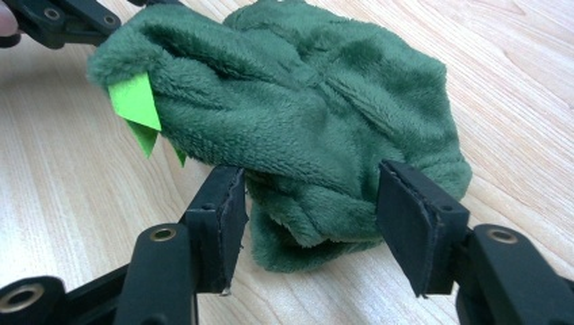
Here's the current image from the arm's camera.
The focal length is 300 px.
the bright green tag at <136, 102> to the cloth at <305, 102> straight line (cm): 6
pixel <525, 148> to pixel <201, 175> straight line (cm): 19
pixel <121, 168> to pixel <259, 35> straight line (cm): 11
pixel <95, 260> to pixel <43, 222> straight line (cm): 4
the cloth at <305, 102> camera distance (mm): 109
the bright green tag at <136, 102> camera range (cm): 11
